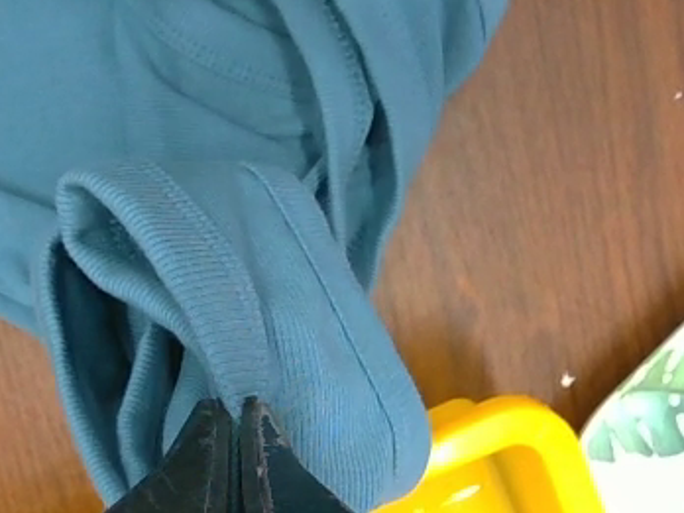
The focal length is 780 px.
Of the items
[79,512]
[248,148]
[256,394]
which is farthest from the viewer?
[79,512]

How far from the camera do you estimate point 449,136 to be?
277 mm

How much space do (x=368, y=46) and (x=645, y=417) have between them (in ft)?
0.548

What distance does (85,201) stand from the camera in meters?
0.159

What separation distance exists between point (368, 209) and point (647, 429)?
13.4 centimetres

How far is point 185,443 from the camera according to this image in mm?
115

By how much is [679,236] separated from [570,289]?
0.042m

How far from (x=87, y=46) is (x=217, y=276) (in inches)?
5.43

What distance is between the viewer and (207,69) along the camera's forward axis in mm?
242

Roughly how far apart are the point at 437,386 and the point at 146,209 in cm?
16.4

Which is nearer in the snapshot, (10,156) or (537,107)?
(10,156)

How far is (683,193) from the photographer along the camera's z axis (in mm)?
289

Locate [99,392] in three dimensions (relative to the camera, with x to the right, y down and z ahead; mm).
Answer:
(-54, 30, 165)

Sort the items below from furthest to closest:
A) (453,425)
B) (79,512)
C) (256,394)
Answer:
1. (79,512)
2. (453,425)
3. (256,394)

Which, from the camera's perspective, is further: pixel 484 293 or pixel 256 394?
pixel 484 293

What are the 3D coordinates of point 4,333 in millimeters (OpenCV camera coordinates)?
(-121, 27, 265)

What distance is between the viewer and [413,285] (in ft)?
0.921

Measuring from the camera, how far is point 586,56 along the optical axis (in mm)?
280

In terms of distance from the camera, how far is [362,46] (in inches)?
9.00

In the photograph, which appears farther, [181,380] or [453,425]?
[453,425]

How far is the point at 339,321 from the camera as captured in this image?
17.1 cm

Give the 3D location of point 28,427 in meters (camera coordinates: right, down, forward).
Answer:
(-0.115, 0.063, 0.269)

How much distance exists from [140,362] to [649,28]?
212mm
